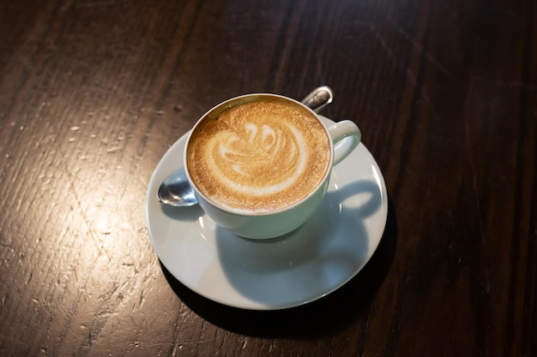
Across, is the cup rim bigger than 20 cm? (yes/no)
No.
Estimate the coffee cup @ 264,163's real width, not how big it looks in the image.
Approx. 9 cm.
Determine whether the white coffee cup @ 292,211 is narrower than 20 cm. (yes/no)
Yes.
Check whether the width of the white saucer @ 280,256 is under 7 cm. (yes/no)
No.
How far from the camera would you say the white saucer @ 280,256 is?
Approx. 46 cm.
How far is it from the white saucer @ 280,256 over to the cup rim @ 238,103?
Approx. 10 cm.
